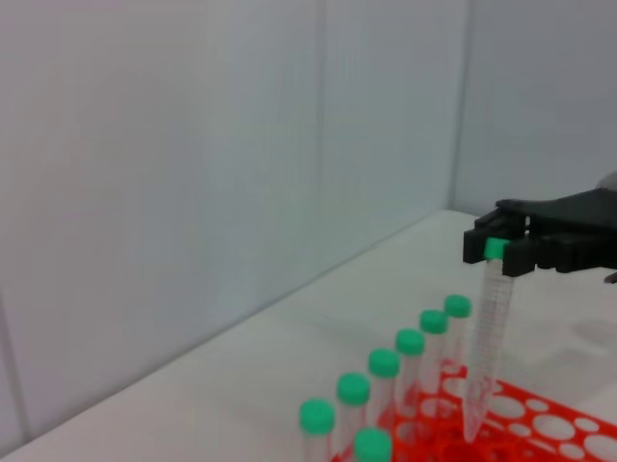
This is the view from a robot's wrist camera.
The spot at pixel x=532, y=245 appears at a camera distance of 37.5 cm.
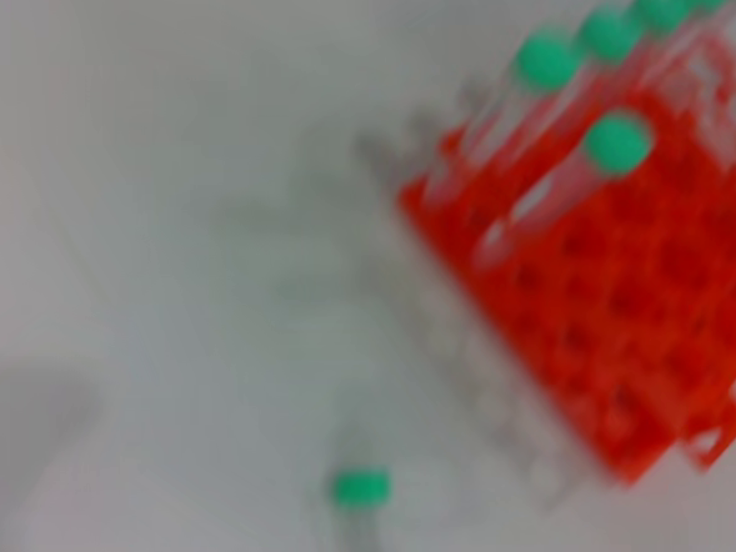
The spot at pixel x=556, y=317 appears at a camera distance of 33.9 cm.
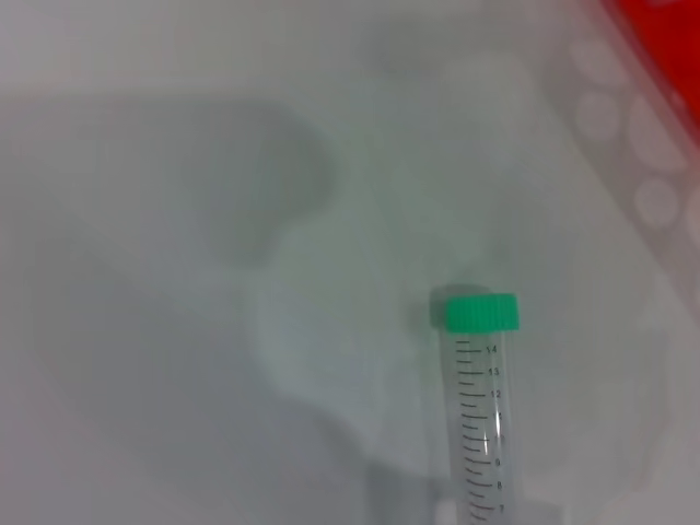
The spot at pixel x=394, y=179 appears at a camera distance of 21.0 cm.
